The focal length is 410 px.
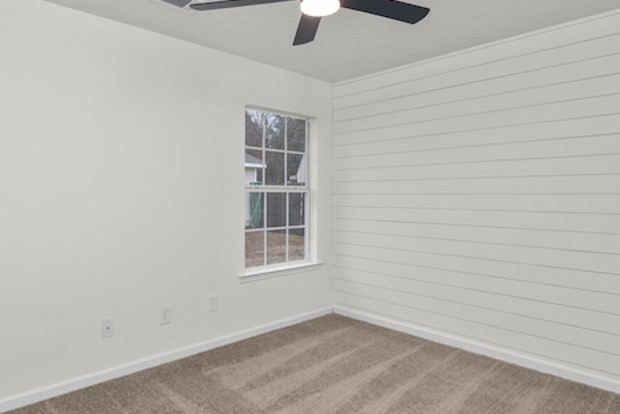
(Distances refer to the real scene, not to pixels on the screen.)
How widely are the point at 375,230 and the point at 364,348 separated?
117cm

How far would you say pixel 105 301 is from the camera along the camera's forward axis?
2.92m

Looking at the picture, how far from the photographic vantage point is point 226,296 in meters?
3.62

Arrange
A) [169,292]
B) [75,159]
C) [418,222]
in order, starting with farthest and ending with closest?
[418,222]
[169,292]
[75,159]

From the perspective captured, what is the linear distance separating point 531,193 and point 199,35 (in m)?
2.81

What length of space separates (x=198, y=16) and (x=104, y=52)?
0.71 meters

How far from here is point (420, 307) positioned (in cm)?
385

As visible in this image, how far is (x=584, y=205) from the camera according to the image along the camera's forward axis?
2.89 meters

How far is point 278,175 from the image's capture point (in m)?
4.16

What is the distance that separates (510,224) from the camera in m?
3.26

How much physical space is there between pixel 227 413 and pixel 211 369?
0.64 m

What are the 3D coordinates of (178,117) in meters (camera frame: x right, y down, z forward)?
(-1.05, -0.71, 3.26)

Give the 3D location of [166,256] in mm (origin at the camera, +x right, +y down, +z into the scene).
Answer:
(-1117, 384, 3230)

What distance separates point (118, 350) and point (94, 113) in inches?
66.7

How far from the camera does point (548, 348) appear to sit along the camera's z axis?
3.09m

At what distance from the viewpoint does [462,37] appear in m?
3.19

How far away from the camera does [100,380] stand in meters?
2.90

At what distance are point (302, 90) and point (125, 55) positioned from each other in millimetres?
1771

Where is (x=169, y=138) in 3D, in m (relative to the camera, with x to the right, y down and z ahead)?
(-1.10, -0.54, 3.22)

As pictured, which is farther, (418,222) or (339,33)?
(418,222)

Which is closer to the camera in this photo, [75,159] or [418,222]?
[75,159]

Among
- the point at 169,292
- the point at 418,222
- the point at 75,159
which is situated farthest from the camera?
the point at 418,222

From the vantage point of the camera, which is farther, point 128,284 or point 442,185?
point 442,185
